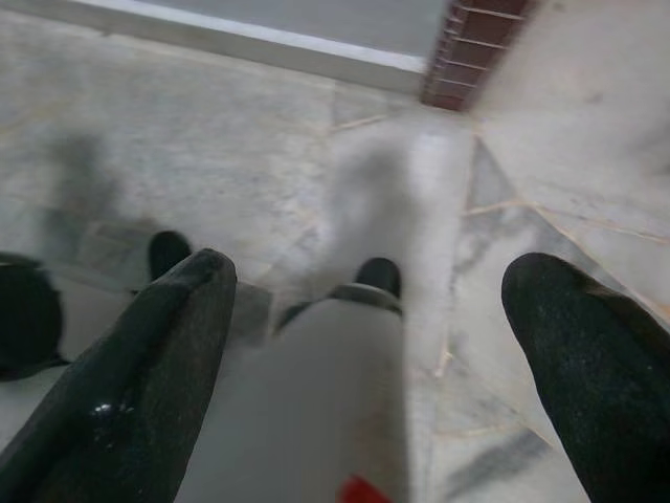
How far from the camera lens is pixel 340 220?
62.5 cm

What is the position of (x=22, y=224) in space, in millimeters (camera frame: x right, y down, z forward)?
(-506, -34, 673)

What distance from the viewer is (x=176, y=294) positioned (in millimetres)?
72

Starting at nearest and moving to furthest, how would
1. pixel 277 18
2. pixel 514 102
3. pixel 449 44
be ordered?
pixel 449 44
pixel 277 18
pixel 514 102

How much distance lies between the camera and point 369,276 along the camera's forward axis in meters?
0.585

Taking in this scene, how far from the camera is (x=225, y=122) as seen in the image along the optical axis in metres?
0.631

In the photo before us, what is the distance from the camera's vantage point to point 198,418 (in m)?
0.082

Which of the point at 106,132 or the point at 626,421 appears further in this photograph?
the point at 106,132

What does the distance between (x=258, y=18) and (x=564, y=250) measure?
51.3 centimetres

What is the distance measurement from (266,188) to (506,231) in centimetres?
35.5

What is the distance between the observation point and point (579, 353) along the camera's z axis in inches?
2.86

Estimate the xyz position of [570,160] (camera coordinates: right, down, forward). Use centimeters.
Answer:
(32.7, -11.9, 58.6)

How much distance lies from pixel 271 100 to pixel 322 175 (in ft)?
0.443

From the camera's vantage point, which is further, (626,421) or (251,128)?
(251,128)

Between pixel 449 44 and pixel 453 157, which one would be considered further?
pixel 453 157

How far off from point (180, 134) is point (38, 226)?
11.04 inches

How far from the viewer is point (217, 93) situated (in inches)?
24.75

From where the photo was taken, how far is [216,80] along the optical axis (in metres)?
0.627

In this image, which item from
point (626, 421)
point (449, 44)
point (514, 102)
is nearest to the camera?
point (626, 421)

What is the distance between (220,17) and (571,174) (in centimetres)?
51.4

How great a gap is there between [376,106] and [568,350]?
576 millimetres

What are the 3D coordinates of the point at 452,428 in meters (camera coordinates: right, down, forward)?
(0.172, 0.269, 0.620)

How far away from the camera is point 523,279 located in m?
0.094
